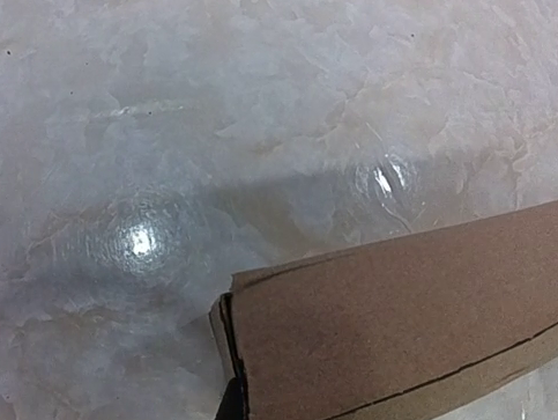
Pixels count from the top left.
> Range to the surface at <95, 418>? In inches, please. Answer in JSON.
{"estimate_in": 6.5}
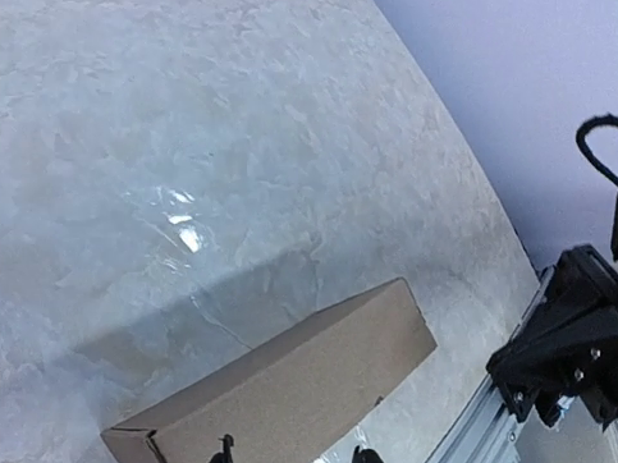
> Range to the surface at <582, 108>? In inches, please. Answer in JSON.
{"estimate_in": 22.0}
